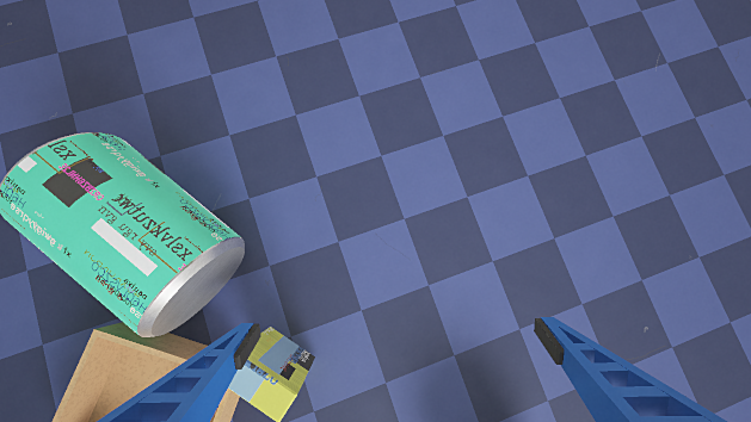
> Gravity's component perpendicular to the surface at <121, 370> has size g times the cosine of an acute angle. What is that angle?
0°
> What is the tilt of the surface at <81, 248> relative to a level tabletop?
17°
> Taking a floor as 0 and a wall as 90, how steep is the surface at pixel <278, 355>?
90°
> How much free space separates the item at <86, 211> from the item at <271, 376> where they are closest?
0.043 m
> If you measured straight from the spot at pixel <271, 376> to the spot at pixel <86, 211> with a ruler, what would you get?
0.126 m
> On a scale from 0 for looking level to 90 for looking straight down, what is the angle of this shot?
81°
